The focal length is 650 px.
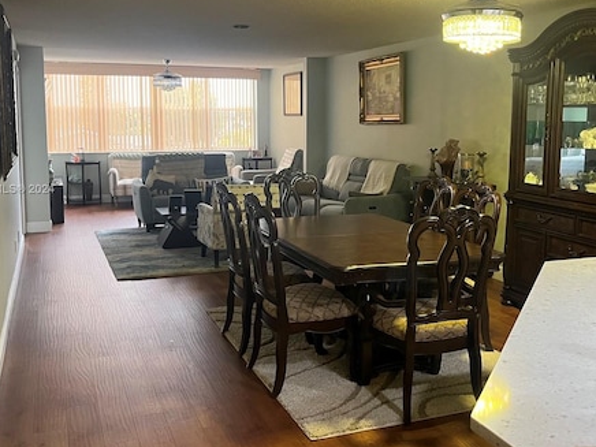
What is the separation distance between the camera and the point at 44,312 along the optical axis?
4839 millimetres

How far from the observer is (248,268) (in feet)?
12.1

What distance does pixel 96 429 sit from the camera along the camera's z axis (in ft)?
10.0

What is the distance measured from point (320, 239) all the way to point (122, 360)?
4.44 ft

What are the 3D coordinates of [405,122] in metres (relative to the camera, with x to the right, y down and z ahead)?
(1.22, -1.15, 7.33)

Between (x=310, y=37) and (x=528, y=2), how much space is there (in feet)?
8.60

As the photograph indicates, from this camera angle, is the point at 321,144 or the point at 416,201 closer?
the point at 416,201

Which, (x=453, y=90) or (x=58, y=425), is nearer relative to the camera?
(x=58, y=425)

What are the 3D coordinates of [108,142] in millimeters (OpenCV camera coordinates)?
(-3195, -1369, 11051)

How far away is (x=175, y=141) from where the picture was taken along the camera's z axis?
37.8 ft

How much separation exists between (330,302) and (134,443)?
3.78 ft

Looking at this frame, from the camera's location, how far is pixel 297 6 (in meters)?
4.76

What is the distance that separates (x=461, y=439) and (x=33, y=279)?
418 cm

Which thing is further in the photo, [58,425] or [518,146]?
[518,146]

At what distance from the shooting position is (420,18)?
5374mm

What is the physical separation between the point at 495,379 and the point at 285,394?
2.06 metres

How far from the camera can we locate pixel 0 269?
4.08 meters

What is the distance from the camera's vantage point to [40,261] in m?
6.49

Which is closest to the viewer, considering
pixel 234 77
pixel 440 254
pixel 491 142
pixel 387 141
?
pixel 440 254

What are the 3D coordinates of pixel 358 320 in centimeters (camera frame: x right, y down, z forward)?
(32, 50, 343)

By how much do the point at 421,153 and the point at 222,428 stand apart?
468 centimetres

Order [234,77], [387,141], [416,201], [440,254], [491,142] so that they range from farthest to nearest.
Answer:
[234,77] > [387,141] > [491,142] > [416,201] > [440,254]

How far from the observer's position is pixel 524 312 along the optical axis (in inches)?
74.7
